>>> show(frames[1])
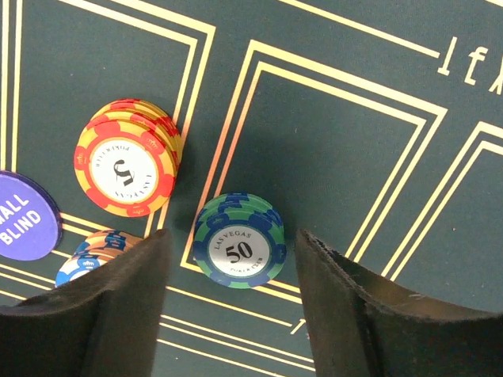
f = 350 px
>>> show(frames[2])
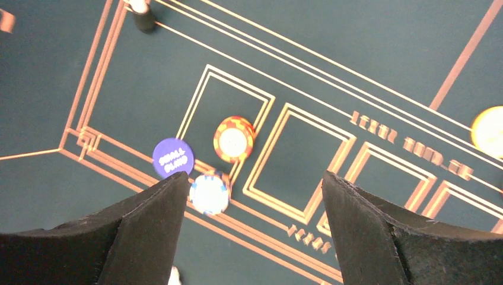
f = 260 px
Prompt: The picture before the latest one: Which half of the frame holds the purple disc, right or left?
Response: left

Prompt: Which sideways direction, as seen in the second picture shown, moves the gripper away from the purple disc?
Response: right

